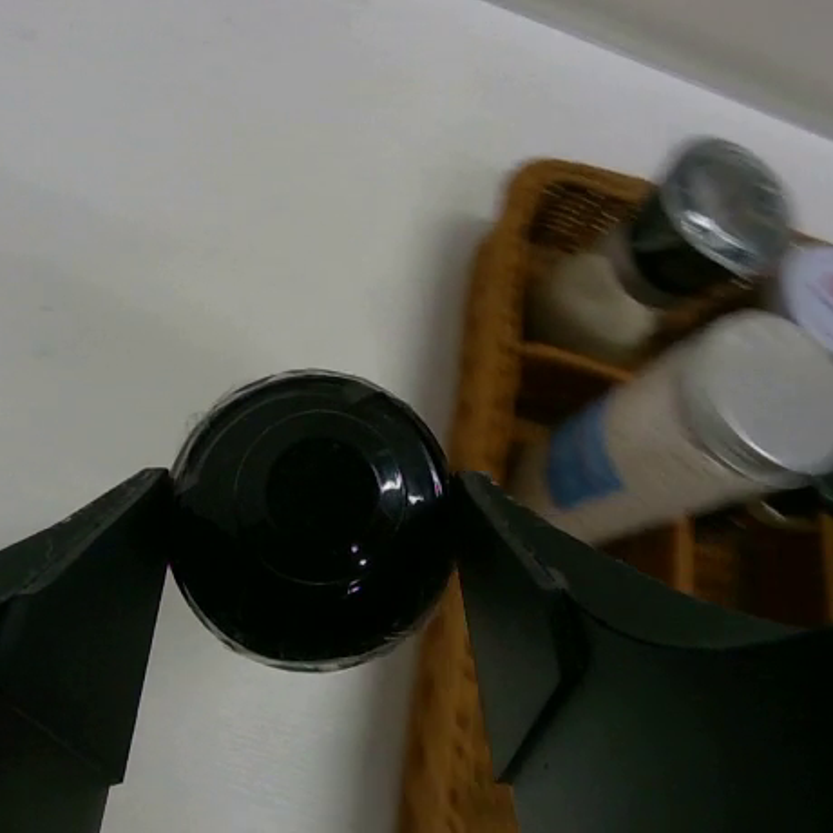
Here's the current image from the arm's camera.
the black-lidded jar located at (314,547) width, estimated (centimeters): 5.1
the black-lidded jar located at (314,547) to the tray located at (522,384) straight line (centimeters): 25.2
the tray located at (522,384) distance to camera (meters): 0.359
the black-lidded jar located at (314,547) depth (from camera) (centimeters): 13.1
